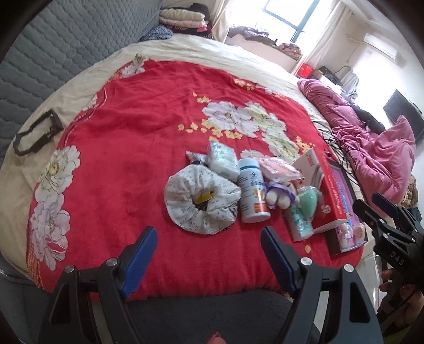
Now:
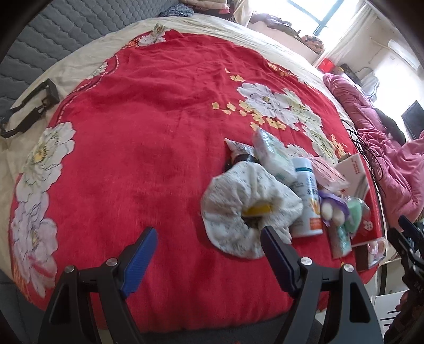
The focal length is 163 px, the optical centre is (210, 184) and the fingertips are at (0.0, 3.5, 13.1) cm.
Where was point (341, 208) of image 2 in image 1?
[286, 194]
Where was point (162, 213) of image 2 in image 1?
[140, 204]
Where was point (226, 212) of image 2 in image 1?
[181, 199]
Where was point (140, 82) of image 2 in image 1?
[124, 114]
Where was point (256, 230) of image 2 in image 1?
[204, 211]
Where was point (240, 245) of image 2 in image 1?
[193, 222]
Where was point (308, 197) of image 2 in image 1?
[251, 187]
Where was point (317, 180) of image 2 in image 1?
[264, 174]
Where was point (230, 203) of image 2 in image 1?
[180, 191]
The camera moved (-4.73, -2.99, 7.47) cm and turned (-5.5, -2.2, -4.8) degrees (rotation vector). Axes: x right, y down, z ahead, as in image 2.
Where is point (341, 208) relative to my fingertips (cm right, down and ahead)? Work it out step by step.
Same point in image 1: (286, 194)
Lens distortion: too large to triangulate
Depth ≈ 16.8 cm
Right of the camera ≈ 18.0 cm
Down from the camera ≈ 3.2 cm
Offset = (right, down, depth) − fingertips = (18.0, 3.2, 16.8) − (0.0, 3.5, 13.1) = (18.0, -0.3, 3.7) cm
Would closing now pinch that exact spot? no
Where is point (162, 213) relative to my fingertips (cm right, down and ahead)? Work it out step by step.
Same point in image 1: (140, 204)
Lens distortion: small
Corrected for the turn = (140, 204) rotated by (5.5, 2.2, 4.8) degrees = (147, 183)
Parallax in y = 183 − 213 = -30 px
Pixels from centre = 183 − 184 = -1 px
Depth = (focal length × move down − pixels from centre × move ahead) ÷ parallax = (163 × (-2.99) − (-1) × 7.47) ÷ (-30) = (-487.37 − (-7.47)) ÷ (-30) = -479.9 ÷ (-30) = 16.0 cm
Right of the camera ≈ -4.9 cm
Down from the camera ≈ 3.0 cm
Offset = (right, down, depth) − fingertips = (-4.9, 3.0, 16.0) − (0.0, 3.5, 13.1) = (-4.9, -0.5, 2.9) cm
Would closing now pinch that exact spot? no
